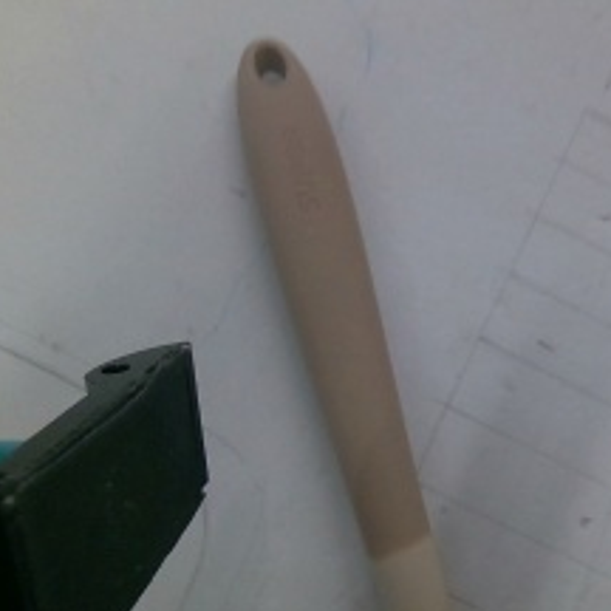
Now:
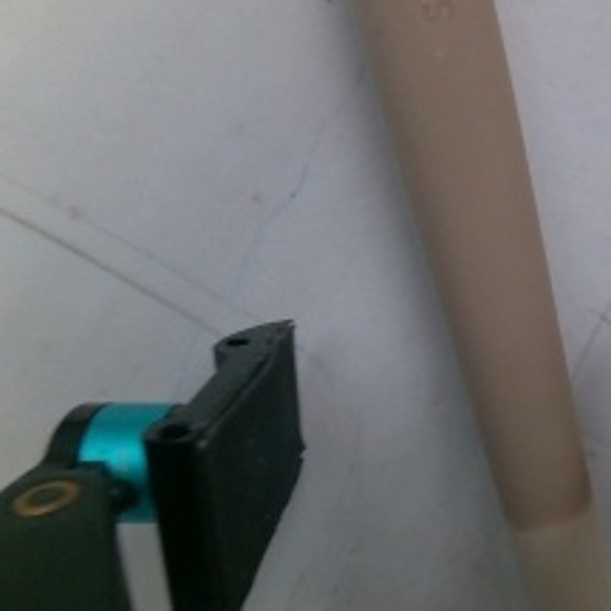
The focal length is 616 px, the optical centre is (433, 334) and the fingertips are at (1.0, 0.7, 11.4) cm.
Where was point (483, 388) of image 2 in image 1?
[348, 457]
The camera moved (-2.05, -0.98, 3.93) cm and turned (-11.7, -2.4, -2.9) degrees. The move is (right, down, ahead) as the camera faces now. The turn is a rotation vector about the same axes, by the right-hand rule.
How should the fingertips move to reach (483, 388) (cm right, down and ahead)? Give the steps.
Same point in image 1: (348, 457)
Lens distortion: small
With the camera's turn undone = (348, 457) rotated by (11.7, 2.4, 2.9) degrees = (373, 326)
Parallax in x = 373 - 483 = -110 px
Pixels from centre = 373 - 433 = -60 px
Depth = (focal length · move right - pixels from centre · move ahead) / parallax = (616 · (-2.05) - (-60) · 3.93) / (-110) = (-1262.8 - (-235.8)) / (-110) = -1027 / (-110) = 9.3 cm
Right of the camera = (x - centre x) · depth / focal length = (483 - 433) · 9.3 / 616 = 0.8 cm
Down from the camera = (y - centre y) · depth / focal length = (388 - 334) · 9.3 / 616 = 0.8 cm
From the fingertips = (right, down, depth) - fingertips = (0.8, 0.8, 9.3) - (1.0, 0.7, 11.4) = (-0.2, 0.1, -2.1) cm
If I closed now, would that point be between the fingertips? yes
